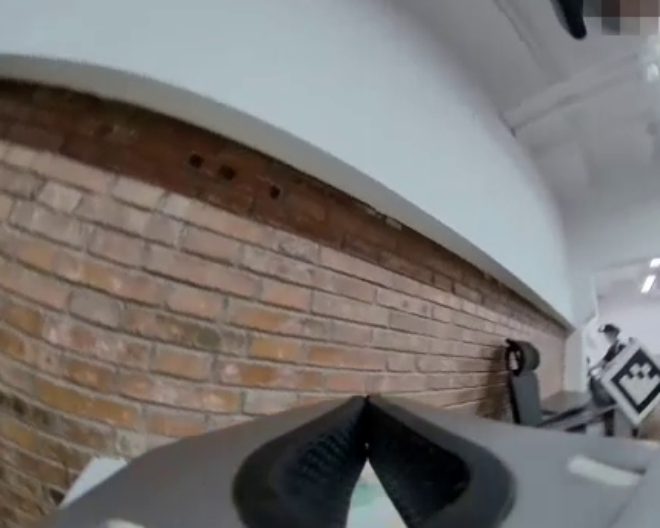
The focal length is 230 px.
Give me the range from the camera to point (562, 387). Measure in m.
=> roughly 1.377 m
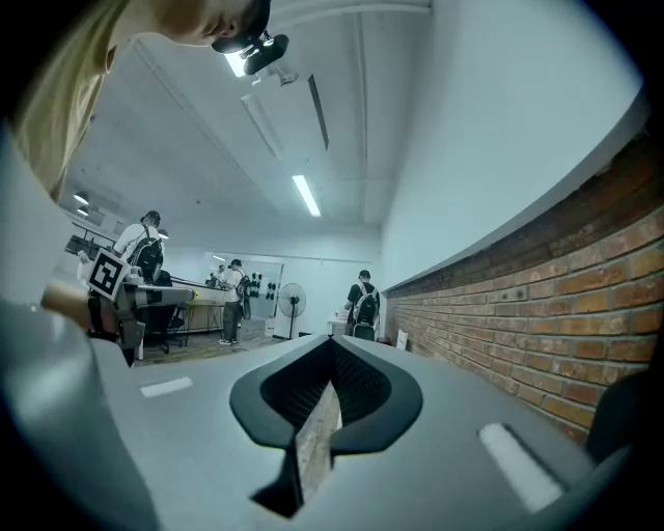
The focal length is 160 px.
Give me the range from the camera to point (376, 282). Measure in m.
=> roughly 3.445 m
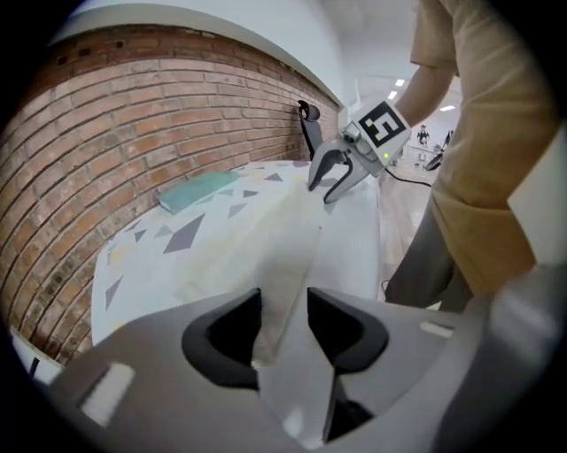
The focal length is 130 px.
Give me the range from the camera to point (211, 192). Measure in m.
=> roughly 0.378 m
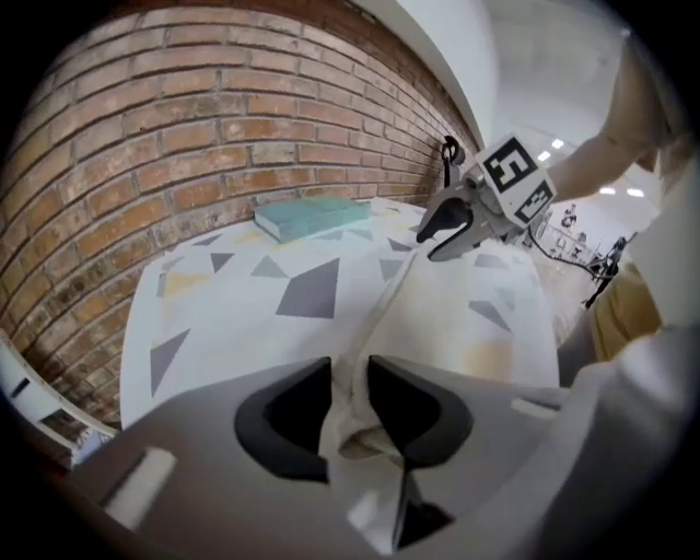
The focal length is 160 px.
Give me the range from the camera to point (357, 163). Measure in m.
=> roughly 0.495 m
